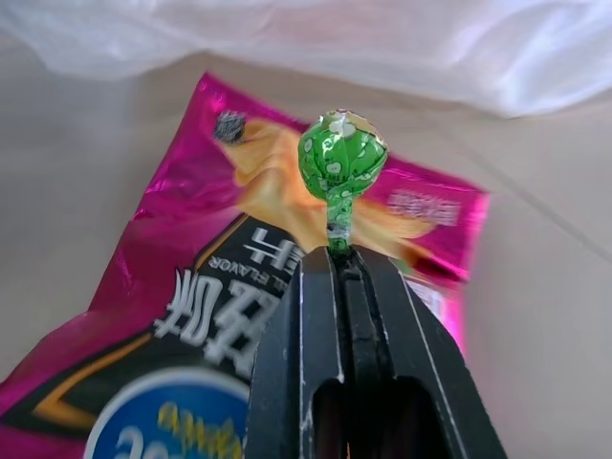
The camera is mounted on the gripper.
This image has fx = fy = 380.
Which one is less deep in the scene, pixel (205, 305) or pixel (428, 188)?
pixel (205, 305)
Give me the direct distance from pixel (29, 398) to the green lollipop seen at (342, 157).
approximately 9.6 centimeters
Measure pixel (122, 442) to pixel (205, 305), straight line.
approximately 3.6 centimeters
6 centimeters: is pixel (122, 442) farther than that from the camera? Write 1 for yes and 0 for no.
1
Does the green lollipop seen at (342, 157) fall at a range of less than 20 centimeters from the camera? Write 1 for yes and 0 for no.
1
